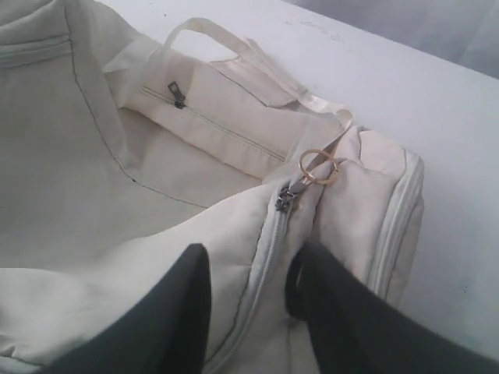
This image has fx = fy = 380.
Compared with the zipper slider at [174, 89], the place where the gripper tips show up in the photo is lower.
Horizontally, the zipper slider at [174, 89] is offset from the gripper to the left.
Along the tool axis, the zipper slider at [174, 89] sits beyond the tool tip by 36 centimeters.
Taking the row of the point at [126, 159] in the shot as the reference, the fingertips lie below it.
